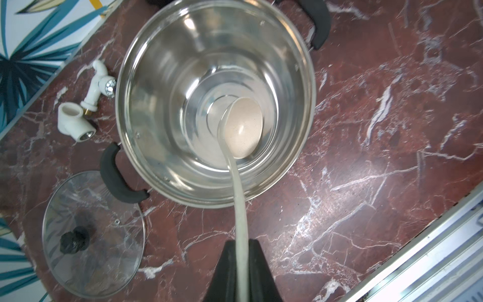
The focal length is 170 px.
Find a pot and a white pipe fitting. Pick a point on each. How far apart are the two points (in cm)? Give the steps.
Pot: at (213, 51), depth ≈ 28.5 cm
White pipe fitting: at (73, 125), depth ≈ 32.6 cm
Offset across the image ≈ 29.9 cm
Depth offset = 32.6 − 28.5 = 4.1 cm
Straight-line distance = √(offset across the image² + depth offset²) = √(29.9² + 4.1²) = 30.2 cm
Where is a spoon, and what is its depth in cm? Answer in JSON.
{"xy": [240, 124], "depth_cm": 25.7}
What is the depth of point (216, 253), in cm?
32.4
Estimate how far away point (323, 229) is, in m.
0.302
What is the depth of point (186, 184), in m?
0.245
